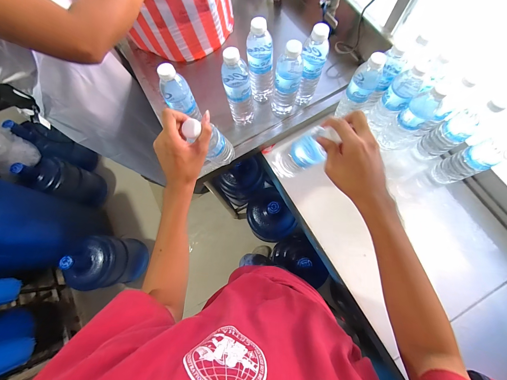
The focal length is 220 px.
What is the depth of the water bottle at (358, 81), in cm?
53.1
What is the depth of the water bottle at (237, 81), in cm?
52.8
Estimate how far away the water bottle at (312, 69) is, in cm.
52.5
